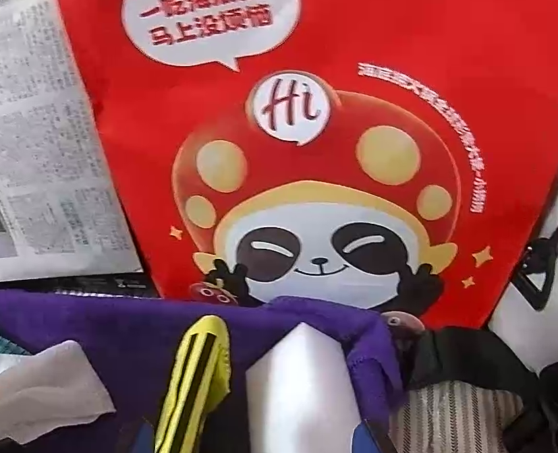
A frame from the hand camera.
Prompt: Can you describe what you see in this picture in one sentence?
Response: A red bag printed with a smiling cartoon panda stands behind a purple cloth, a white block and a yellow-and-black striped item, with a printed newspaper sheet on the left.

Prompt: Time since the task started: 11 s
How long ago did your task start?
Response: My task started 11 seconds ago.

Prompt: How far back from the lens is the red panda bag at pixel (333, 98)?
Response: 17.2 cm

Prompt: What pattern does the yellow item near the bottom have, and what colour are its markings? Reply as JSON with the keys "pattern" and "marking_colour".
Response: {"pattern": "stripes", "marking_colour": "black"}

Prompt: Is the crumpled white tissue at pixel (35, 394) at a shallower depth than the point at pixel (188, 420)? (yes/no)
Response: no

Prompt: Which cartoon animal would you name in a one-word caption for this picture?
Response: Panda

